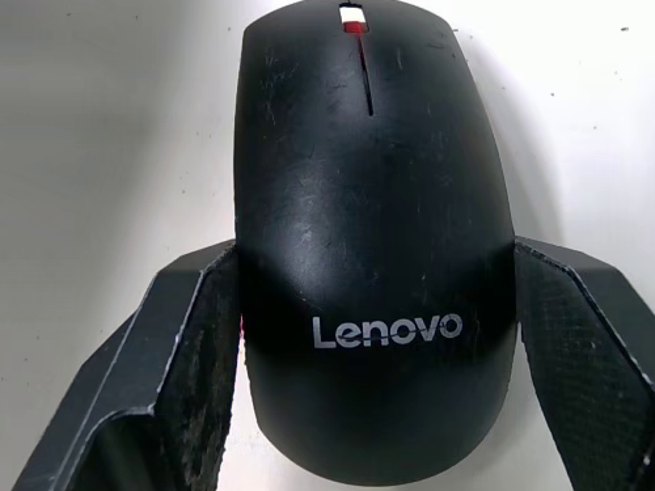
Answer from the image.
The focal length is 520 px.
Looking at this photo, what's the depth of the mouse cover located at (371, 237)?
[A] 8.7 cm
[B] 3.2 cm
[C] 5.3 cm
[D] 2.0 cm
A
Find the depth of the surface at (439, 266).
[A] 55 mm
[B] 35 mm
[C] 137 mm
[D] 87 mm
D
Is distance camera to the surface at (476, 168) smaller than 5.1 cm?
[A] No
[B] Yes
A
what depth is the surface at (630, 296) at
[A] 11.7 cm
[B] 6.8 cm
B
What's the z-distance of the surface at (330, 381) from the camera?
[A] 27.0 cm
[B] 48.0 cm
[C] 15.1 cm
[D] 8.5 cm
D
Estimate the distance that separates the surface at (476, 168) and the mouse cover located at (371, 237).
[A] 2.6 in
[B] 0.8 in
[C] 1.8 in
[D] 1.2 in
D
